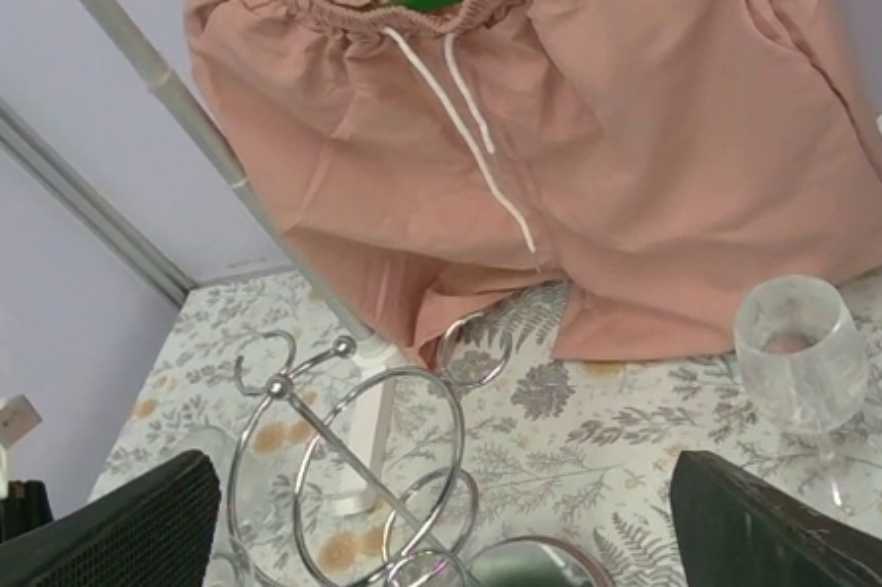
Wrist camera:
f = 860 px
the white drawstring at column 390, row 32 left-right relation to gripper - Left.
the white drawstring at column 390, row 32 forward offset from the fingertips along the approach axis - 0.41 m.
